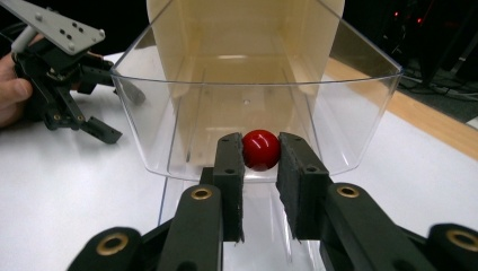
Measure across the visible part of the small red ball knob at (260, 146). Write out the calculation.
True span ~ 1.6 cm
Endpoints: (260, 130), (260, 171)
Span in pixels = 171 - 130 = 41 px
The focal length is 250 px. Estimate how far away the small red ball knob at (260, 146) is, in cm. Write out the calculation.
Distance = focal length * true span / span in pixels = 250 * 1.6 / 41 = 9.8 cm
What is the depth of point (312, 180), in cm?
7.4
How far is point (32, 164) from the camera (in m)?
0.283
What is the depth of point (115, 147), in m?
0.303
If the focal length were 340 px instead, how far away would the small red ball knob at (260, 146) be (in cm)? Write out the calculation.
Distance = focal length * true span / span in pixels = 340 * 1.6 / 41 = 13.3 cm
